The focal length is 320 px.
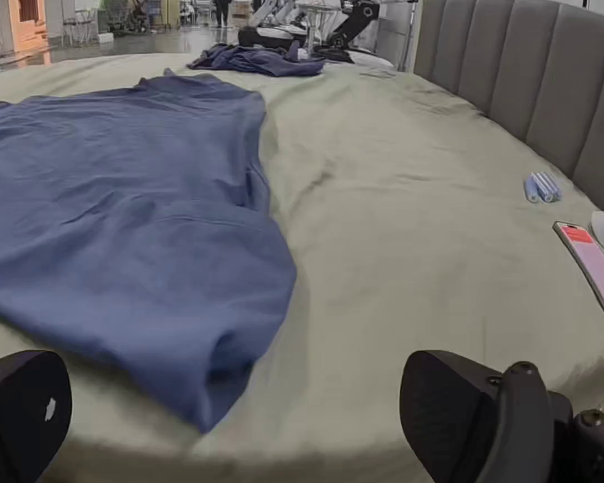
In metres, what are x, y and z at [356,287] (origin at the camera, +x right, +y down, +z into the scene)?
(0.039, 0.032, 0.223)

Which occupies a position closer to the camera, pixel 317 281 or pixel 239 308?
pixel 239 308

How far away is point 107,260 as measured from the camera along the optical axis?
186mm

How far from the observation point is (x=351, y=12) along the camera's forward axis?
217.2 cm

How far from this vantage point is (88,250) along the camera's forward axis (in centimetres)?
18.8

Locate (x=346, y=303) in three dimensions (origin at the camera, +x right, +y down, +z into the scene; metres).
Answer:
(0.030, 0.041, 0.209)

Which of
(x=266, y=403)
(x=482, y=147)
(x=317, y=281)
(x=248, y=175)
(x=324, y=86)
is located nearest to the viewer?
(x=266, y=403)

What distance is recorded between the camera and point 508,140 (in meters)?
0.604

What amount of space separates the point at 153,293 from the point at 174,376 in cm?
6.0

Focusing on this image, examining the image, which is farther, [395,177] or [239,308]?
[395,177]

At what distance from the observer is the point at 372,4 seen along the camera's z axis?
211.3 cm

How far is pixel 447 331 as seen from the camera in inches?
7.99

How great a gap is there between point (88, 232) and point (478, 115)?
2.891ft

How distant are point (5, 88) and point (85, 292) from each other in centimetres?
88.1

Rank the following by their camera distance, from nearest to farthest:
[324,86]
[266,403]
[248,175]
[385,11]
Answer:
[266,403], [248,175], [324,86], [385,11]

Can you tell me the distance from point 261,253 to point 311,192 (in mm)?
117

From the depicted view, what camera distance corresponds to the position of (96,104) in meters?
0.425

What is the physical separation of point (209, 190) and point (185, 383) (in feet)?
0.560

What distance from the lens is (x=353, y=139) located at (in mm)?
436

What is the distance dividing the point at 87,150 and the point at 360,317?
0.343 meters

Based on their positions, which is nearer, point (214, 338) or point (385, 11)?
point (214, 338)

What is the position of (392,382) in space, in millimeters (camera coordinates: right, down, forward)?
(54, 81, 169)

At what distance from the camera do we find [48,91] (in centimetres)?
48.9
